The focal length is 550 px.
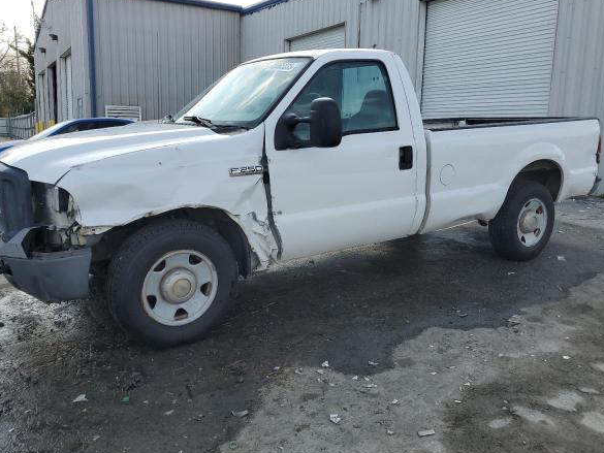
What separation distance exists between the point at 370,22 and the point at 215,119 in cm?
1121

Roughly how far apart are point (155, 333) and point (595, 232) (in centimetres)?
618

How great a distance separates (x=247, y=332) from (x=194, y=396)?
0.95m

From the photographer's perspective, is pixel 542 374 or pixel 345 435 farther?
pixel 542 374

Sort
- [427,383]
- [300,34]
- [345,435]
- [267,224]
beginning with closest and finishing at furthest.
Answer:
[345,435] → [427,383] → [267,224] → [300,34]

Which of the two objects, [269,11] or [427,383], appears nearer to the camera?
[427,383]

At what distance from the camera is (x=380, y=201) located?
4554mm

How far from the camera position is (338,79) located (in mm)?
4424

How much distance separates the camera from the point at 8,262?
11.1ft

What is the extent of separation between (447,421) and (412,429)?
0.21m

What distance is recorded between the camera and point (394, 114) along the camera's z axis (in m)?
4.66

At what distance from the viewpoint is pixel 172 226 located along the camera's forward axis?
364 centimetres

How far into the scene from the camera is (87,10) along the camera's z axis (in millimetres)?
16909

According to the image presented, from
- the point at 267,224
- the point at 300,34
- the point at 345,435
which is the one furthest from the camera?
the point at 300,34

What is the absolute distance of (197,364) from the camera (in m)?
3.61

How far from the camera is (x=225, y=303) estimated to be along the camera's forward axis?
3922 mm

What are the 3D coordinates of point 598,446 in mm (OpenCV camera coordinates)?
(1462, 1085, 2742)

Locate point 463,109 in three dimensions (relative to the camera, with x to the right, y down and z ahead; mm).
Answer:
(3631, -2632, 12364)

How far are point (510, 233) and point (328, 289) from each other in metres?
2.05

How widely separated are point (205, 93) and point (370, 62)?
1.52 m

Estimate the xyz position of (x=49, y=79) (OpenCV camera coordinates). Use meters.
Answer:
(-12.35, -7.16, 26.45)

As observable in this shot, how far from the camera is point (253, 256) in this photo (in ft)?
13.5
